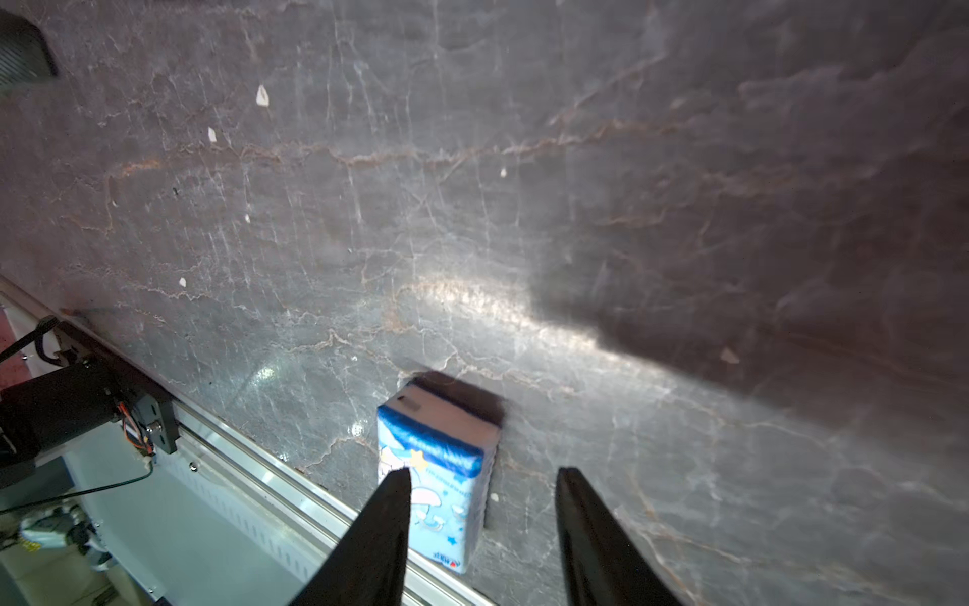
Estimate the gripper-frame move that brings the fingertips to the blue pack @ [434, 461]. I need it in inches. Go 0.8 inches to the left, 1.4 inches down and 1.5 inches forward.
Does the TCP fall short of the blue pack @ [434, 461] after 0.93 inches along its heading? yes
